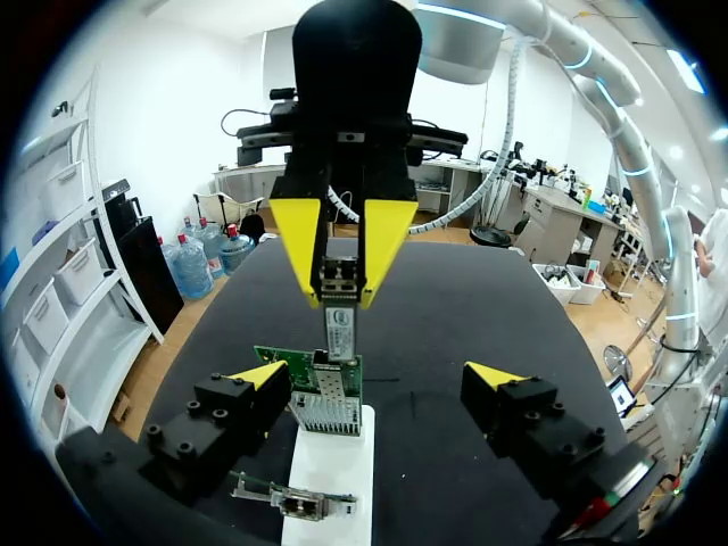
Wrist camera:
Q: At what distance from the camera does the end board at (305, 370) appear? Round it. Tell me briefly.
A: 14 cm from the camera.
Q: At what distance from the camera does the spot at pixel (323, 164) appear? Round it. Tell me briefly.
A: 11 cm from the camera.
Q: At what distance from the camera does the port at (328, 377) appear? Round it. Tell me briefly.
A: 13 cm from the camera.
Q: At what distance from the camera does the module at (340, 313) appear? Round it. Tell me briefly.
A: 9 cm from the camera.
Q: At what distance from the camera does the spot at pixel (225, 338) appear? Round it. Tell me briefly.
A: 31 cm from the camera.
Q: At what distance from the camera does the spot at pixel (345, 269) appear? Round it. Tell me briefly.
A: 9 cm from the camera.
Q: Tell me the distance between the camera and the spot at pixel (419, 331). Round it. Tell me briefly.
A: The depth is 34 cm.
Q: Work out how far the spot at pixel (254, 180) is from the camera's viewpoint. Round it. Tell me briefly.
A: Maybe 265 cm.
